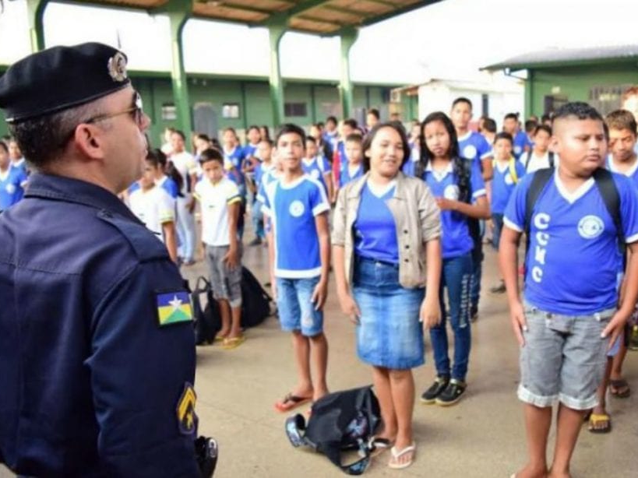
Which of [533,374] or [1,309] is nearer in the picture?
[1,309]

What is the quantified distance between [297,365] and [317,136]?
7.31m

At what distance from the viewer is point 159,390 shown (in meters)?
1.04

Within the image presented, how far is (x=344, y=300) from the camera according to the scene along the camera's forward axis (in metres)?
3.02

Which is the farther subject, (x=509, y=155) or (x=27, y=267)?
(x=509, y=155)

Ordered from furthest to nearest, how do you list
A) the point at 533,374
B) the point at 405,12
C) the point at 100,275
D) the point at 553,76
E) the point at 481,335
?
the point at 553,76 > the point at 405,12 > the point at 481,335 > the point at 533,374 > the point at 100,275

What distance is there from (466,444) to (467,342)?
2.47 ft

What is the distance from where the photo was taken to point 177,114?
12.6m

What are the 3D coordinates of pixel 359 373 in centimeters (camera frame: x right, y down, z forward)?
(29, 95, 408)

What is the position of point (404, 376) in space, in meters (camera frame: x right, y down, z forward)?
(0.42, 0.68, 2.85)

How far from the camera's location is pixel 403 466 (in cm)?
288

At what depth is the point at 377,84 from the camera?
26122 millimetres

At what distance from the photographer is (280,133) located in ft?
12.4

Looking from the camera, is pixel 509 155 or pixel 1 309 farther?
pixel 509 155

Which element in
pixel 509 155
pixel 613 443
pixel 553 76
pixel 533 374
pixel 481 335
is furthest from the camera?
pixel 553 76

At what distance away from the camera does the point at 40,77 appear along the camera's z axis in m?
1.15

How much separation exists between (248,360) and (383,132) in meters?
2.31

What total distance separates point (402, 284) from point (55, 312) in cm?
199

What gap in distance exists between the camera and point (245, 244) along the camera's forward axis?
362 inches

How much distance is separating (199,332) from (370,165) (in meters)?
2.52

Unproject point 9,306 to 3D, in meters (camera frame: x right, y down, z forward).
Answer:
(-0.60, 0.13, 1.14)

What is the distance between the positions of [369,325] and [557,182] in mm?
1116

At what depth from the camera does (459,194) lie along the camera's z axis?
369 centimetres
